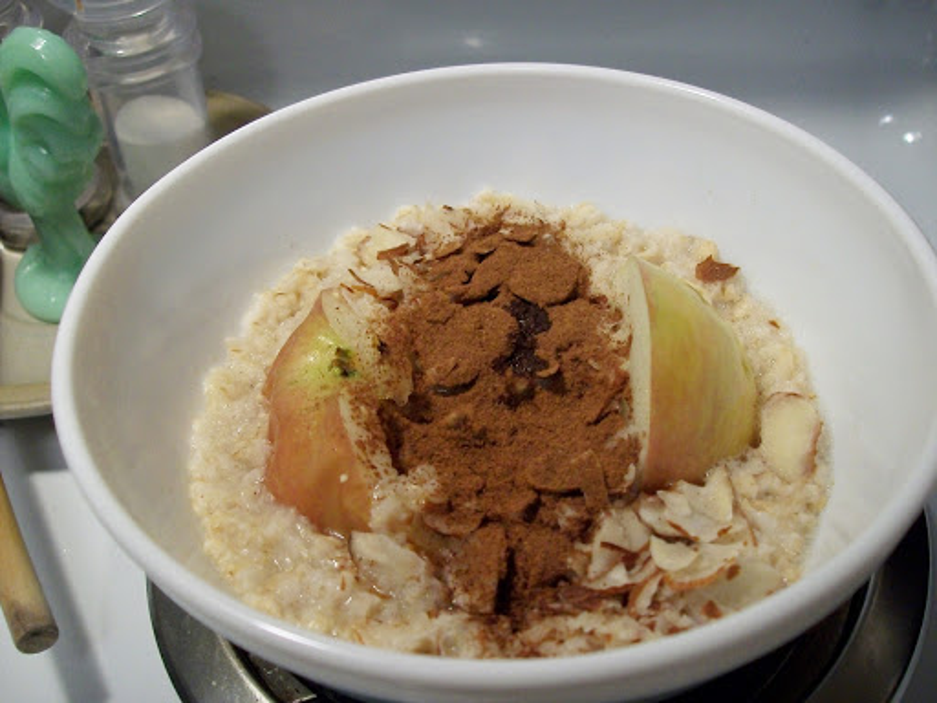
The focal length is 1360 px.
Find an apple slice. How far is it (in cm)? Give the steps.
Pixel: (319, 423)
Endpoints: (321, 293), (324, 529)
Apparent span = sqrt((324 - 321)^2 + (529 - 293)^2) = 236 px
Real span ≈ 5.0 cm
Distance from the camera = focal length * real span / apparent span = 1360 * 5.0 / 236 = 28.8 cm
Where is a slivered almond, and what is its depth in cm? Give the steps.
Pixel: (789, 434)
Endpoints: (787, 394), (791, 480)
Apparent span = sqrt((791 - 787)^2 + (480 - 394)^2) = 86 px
Real span ≈ 1.9 cm
Distance from the camera = focal length * real span / apparent span = 1360 * 1.9 / 86 = 30.0 cm
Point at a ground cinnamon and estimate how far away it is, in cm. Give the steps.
Pixel: (507, 416)
Endpoints: (500, 218), (518, 625)
Apparent span = sqrt((518 - 500)^2 + (625 - 218)^2) = 407 px
Real span ≈ 8.9 cm
Distance from the camera = focal length * real span / apparent span = 1360 * 8.9 / 407 = 29.7 cm
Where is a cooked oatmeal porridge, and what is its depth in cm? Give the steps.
Pixel: (509, 434)
Endpoints: (196, 445), (822, 429)
Apparent span = sqrt((822 - 196)^2 + (445 - 429)^2) = 626 px
Real span ≈ 13.5 cm
Distance from the camera = focal length * real span / apparent span = 1360 * 13.5 / 626 = 29.3 cm
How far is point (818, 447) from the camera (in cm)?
30.3
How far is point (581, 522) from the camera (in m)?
0.281
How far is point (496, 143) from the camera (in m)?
0.361
